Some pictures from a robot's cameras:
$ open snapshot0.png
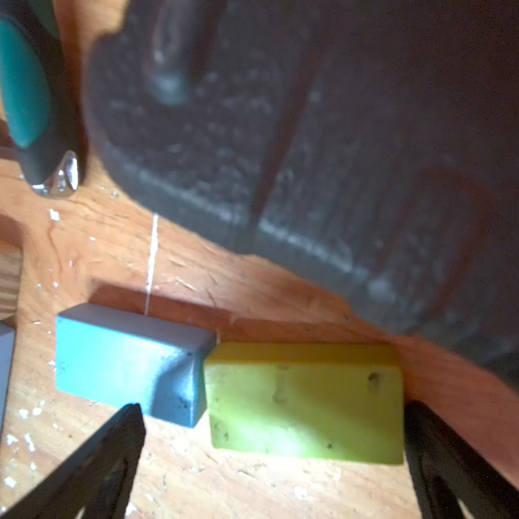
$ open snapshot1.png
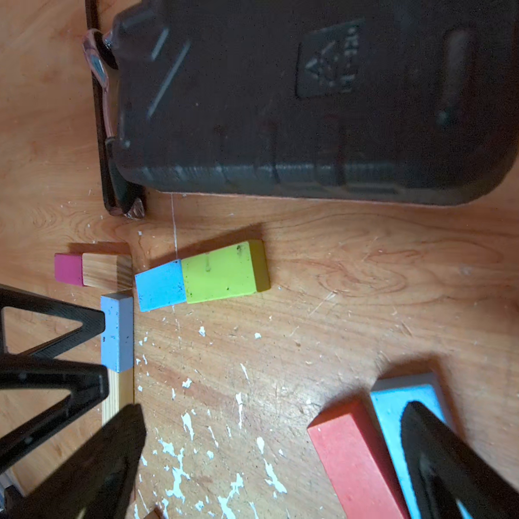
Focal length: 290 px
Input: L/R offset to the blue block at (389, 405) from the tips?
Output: right: 51 mm
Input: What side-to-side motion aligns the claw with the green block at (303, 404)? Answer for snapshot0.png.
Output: right: 9 mm
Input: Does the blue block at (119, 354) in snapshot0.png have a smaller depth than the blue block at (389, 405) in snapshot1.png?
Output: yes
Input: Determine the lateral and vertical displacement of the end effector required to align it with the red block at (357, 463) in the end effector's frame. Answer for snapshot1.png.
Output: right: 39 mm, then down: 58 mm
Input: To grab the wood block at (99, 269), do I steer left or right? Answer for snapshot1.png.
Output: left
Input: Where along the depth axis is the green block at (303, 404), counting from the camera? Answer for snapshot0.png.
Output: approx. 92 mm
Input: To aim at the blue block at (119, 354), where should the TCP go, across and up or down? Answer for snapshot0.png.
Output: left: 56 mm, then up: 12 mm
